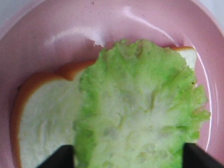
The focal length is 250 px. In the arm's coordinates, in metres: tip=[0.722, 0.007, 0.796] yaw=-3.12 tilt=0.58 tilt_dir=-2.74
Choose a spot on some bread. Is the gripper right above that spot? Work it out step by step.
Bread: at (42, 128)
Where the gripper would land: (96, 140)
Offset right in the image ~ -0.029 m
Offset up in the image ~ 0.011 m
Image right, in the arm's axes = (cos(yaw), sin(yaw)) = (cos(-3.12), sin(-3.12)) = (-1.000, -0.022)
Image up, in the arm's axes = (-sin(yaw), cos(yaw)) = (0.022, -1.000)
Move = offset right * image right + offset up * image up = -0.029 * (-1.000, -0.022) + 0.011 * (0.022, -1.000) = (0.029, -0.010) m
Target = tip + move = (0.722, 0.007) + (0.029, -0.010) = (0.751, -0.003) m
Distance to move = sqrt(0.029**2 + (-0.010)**2) = 0.031 m
Lined up (within 0.02 m)? 0.031 >= 0.02, so no
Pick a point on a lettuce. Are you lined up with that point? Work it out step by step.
Lettuce: at (138, 132)
Where the gripper would land: (96, 140)
Offset right in the image ~ 0.031 m
Offset up in the image ~ 0.000 m
Image right, in the arm's axes = (cos(yaw), sin(yaw)) = (cos(-3.12), sin(-3.12)) = (-1.000, -0.022)
Image up, in the arm's axes = (-sin(yaw), cos(yaw)) = (0.022, -1.000)
Move = offset right * image right + offset up * image up = 0.031 * (-1.000, -0.022) + 0.000 * (0.022, -1.000) = (-0.031, -0.001) m
Target = tip + move = (0.722, 0.007) + (-0.031, -0.001) = (0.691, 0.006) m
Distance to move = sqrt((-0.031)**2 + (-0.001)**2) = 0.031 m
Lined up (within 0.02 m)? 0.031 >= 0.02, so no
